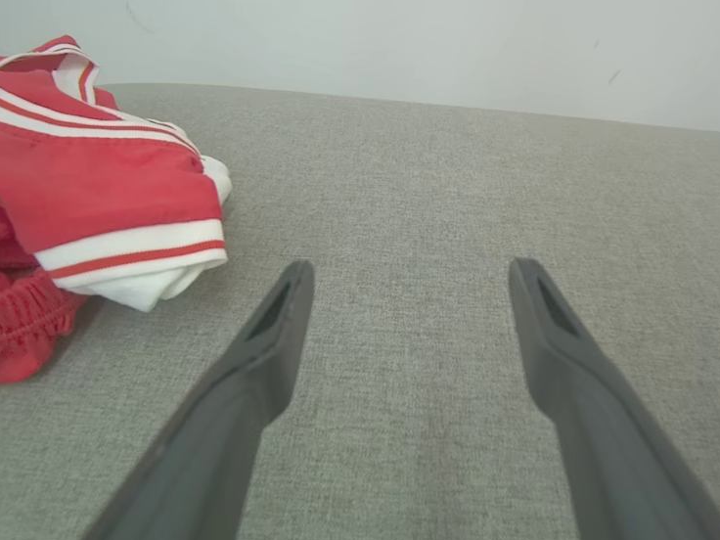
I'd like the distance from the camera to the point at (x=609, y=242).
About 0.250 m
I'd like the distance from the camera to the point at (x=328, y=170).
About 0.306 m
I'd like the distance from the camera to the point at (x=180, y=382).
About 0.193 m
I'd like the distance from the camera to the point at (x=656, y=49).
About 0.532 m
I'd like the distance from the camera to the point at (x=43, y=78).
About 0.252 m
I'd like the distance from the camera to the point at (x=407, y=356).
About 0.198 m
